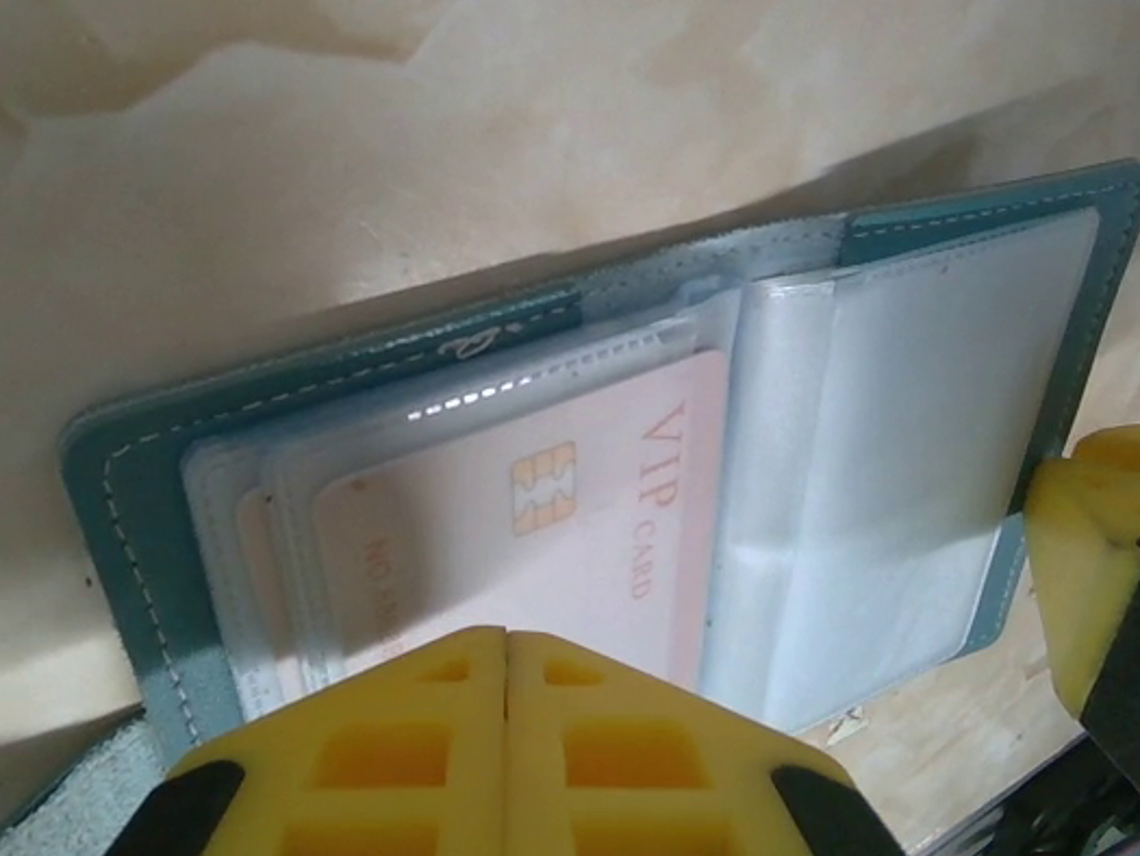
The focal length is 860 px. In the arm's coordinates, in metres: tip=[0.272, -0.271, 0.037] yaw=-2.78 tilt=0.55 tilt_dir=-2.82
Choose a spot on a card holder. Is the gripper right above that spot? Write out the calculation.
Card holder: at (124, 485)
Where the gripper would land: (454, 604)
Offset right in the picture ≈ -0.032 m
Offset up in the picture ≈ 0.024 m
Picture right, in the arm's axes = (cos(yaw), sin(yaw)) = (cos(-2.78), sin(-2.78)) = (-0.935, -0.354)
Picture up, in the arm's axes = (-sin(yaw), cos(yaw)) = (0.354, -0.935)
Move = offset right × picture right + offset up × picture up = -0.032 × (-0.935, -0.354) + 0.024 × (0.354, -0.935) = (0.038, -0.011) m
New position = tip + move = (0.272, -0.271) + (0.038, -0.011) = (0.310, -0.282) m
Length of the move = √(0.038² + (-0.011)²) = 0.040 m
Lined up (within 0.02 m)? 0.040 ≥ 0.02, so no
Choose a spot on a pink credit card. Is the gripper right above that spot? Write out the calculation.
Pink credit card: at (515, 529)
Where the gripper would land: (454, 604)
Offset right in the picture ≈ 0.009 m
Offset up in the picture ≈ 0.009 m
Picture right, in the arm's axes = (cos(yaw), sin(yaw)) = (cos(-2.78), sin(-2.78)) = (-0.935, -0.354)
Picture up, in the arm's axes = (-sin(yaw), cos(yaw)) = (0.354, -0.935)
Move = offset right × picture right + offset up × picture up = 0.009 × (-0.935, -0.354) + 0.009 × (0.354, -0.935) = (-0.005, -0.012) m
New position = tip + move = (0.272, -0.271) + (-0.005, -0.012) = (0.267, -0.283) m
Length of the move = √((-0.005)² + (-0.012)²) = 0.013 m
Lined up (within 0.02 m)? 0.013 < 0.02, so yes
